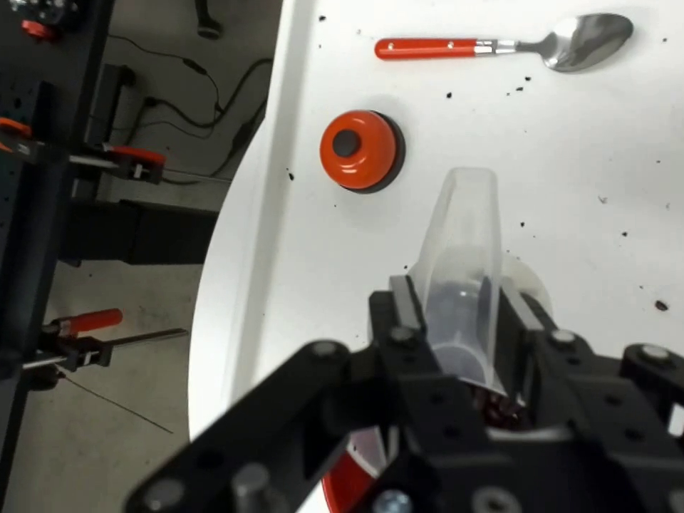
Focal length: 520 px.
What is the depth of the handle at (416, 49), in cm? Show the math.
True span: about 8.3 cm
Edge pixels: (375, 49), (477, 49)
Span in the image = 477 - 375 = 102 px
Distance from the camera = focal length * true span / span in the image = 520 * 8.3 / 102 = 42.3 cm
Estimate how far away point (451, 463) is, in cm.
8.0
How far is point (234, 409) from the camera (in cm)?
10.2
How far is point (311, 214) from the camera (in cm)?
47.3
